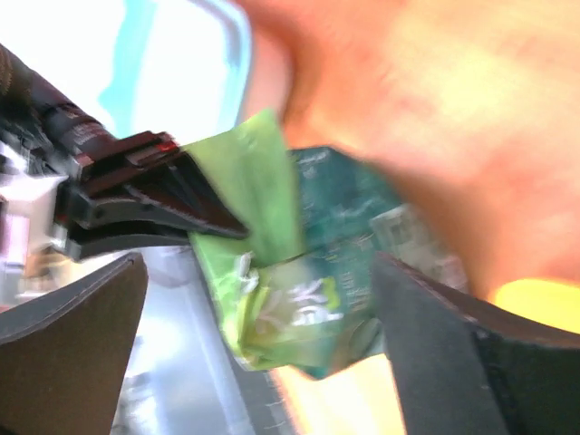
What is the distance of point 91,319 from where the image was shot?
3.83 inches

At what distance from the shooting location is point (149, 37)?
22.21 inches

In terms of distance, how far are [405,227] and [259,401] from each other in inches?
14.00

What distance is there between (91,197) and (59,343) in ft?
0.521

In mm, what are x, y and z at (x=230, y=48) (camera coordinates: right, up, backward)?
(-73, 205, -465)

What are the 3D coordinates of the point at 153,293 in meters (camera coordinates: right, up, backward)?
(-0.308, -0.170, -0.853)

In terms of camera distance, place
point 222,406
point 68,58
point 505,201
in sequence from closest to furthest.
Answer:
point 505,201, point 222,406, point 68,58

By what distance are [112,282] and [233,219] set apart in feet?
0.574

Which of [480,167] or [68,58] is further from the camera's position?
[68,58]

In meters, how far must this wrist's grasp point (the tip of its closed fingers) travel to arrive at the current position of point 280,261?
0.128

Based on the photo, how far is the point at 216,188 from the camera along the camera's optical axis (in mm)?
297

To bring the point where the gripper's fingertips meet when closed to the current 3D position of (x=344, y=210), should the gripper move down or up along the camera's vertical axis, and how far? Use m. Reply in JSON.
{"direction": "up", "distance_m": 0.022}

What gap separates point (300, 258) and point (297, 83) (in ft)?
1.086

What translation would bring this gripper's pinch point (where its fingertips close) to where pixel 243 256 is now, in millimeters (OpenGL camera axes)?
(-15, -10, -123)

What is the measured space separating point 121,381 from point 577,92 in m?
0.335

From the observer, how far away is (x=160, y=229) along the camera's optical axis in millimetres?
271

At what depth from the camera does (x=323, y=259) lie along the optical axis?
273 millimetres

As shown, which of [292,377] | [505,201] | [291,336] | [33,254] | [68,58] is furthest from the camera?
[68,58]

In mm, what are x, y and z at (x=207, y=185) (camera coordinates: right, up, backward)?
(-63, 24, -292)

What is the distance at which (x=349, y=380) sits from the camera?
417mm

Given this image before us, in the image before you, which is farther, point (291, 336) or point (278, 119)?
point (278, 119)

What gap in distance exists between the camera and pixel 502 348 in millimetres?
70

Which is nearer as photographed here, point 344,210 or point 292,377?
point 344,210

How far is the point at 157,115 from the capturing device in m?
0.565

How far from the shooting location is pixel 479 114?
33.8 centimetres

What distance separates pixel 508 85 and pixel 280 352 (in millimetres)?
273

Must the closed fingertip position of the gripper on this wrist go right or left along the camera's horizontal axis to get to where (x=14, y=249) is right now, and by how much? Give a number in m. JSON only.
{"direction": "left", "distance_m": 0.127}
